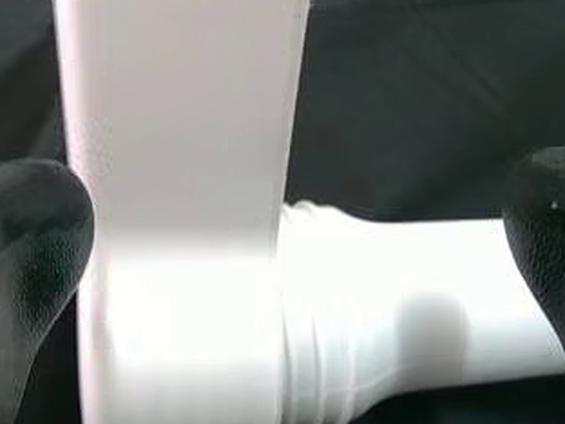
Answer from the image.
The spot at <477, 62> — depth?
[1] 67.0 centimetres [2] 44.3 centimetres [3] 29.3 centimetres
[3] 29.3 centimetres
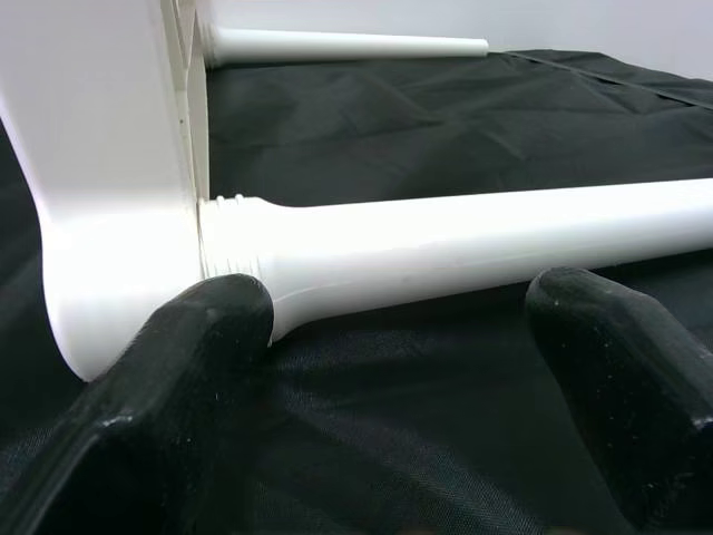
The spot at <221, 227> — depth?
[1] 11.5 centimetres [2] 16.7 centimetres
[1] 11.5 centimetres
